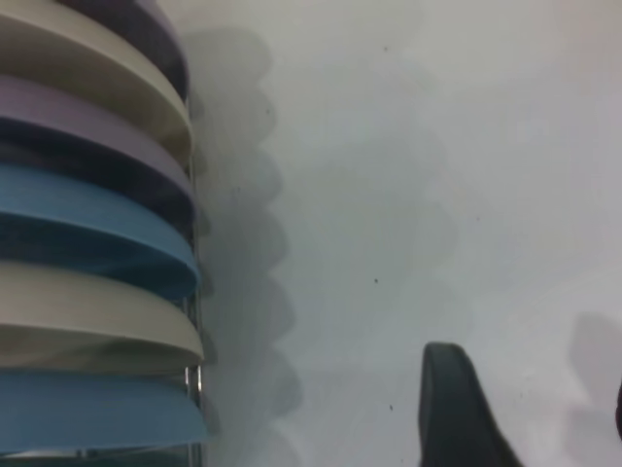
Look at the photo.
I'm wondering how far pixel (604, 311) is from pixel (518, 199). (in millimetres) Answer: Measured point to point, pixel (518, 199) and pixel (604, 311) are 59 millimetres apart.
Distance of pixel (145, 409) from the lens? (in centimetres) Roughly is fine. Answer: The camera sees pixel (145, 409) at a depth of 22 centimetres.
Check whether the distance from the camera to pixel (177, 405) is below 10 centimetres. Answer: Nope.
